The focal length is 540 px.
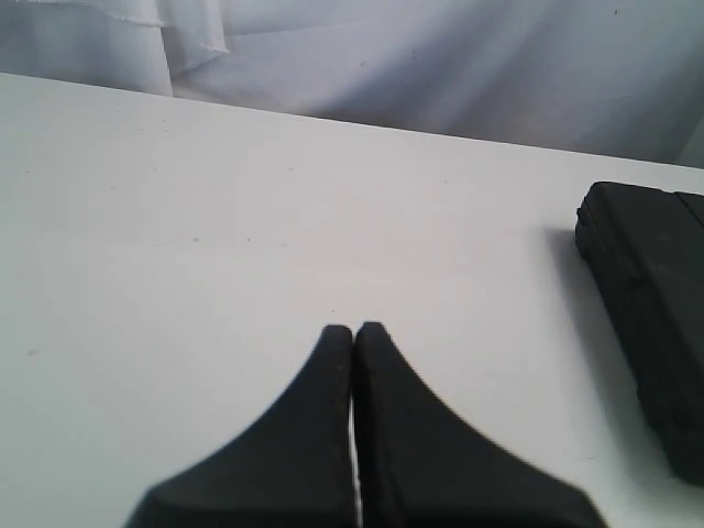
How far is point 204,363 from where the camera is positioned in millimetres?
343

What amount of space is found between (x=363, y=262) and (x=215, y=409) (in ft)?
0.575

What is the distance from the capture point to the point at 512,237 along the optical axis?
495mm

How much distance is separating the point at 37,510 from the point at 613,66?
0.880 meters

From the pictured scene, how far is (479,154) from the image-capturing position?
637mm

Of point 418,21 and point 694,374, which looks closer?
point 694,374

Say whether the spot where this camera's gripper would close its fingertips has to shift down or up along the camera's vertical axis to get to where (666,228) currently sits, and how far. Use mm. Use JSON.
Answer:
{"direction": "up", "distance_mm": 41}

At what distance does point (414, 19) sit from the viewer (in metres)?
0.793

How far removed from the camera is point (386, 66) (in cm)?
83.0

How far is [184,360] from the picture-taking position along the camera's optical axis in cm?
34.3

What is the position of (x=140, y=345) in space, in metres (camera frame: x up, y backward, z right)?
(-0.068, -0.350, -0.135)

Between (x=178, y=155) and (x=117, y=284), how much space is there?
21.1 cm

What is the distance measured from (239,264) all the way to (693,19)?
2.486 ft

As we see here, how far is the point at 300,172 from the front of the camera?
563 millimetres

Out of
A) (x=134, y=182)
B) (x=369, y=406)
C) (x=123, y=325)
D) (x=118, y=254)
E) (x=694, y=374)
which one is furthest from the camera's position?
(x=134, y=182)

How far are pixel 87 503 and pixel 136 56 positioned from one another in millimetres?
677

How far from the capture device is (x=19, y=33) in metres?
0.786

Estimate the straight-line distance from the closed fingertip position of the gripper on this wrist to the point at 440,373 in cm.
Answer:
24.7

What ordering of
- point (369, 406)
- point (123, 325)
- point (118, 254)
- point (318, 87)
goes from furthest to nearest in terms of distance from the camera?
point (318, 87), point (118, 254), point (123, 325), point (369, 406)

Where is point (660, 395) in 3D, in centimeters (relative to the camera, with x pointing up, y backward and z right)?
(-9.2, -32.2, 18.3)

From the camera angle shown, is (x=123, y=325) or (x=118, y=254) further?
(x=118, y=254)

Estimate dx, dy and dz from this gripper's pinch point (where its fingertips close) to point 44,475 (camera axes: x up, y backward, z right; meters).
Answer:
(-0.087, -0.155, -0.155)

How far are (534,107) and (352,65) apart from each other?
0.974 feet

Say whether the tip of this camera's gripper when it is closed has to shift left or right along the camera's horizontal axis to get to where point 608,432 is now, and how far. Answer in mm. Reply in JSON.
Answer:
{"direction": "right", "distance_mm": 153}

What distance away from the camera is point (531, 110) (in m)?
0.872

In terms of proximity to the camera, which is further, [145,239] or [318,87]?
[318,87]

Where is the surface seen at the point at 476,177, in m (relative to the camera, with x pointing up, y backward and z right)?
(0.067, -0.586, 0.137)
